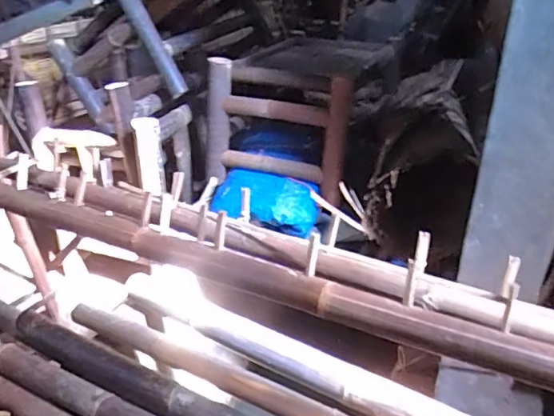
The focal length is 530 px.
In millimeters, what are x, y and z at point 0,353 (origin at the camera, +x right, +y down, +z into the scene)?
(-746, 392, 1443)

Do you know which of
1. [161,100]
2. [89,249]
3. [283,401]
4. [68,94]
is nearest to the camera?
[283,401]

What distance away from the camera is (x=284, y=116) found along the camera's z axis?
1.93m

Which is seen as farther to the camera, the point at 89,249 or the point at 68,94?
the point at 68,94

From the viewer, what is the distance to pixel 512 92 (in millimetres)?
1201

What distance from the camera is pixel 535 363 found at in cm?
74.4

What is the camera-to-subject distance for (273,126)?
79.21 inches

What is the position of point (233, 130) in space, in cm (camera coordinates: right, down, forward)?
(-16.9, -30.5, 209.1)

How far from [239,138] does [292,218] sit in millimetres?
448

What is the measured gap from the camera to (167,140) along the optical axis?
2100 mm

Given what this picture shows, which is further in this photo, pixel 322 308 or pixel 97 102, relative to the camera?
pixel 97 102

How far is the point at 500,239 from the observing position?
1372 millimetres

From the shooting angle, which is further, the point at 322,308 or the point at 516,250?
the point at 516,250

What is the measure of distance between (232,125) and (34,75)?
108.5cm

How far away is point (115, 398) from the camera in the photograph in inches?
50.23

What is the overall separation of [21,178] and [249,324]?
2.399 ft

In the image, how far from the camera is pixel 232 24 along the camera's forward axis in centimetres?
257.9

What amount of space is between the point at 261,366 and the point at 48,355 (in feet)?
1.90

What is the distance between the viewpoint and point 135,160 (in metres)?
2.04

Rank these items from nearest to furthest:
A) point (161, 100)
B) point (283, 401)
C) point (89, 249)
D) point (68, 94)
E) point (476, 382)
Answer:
point (283, 401) → point (476, 382) → point (161, 100) → point (89, 249) → point (68, 94)

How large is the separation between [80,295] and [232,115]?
3.500 ft

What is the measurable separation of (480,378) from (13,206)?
1.42 metres

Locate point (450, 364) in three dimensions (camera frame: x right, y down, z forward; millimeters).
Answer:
(542, 488, 1670)
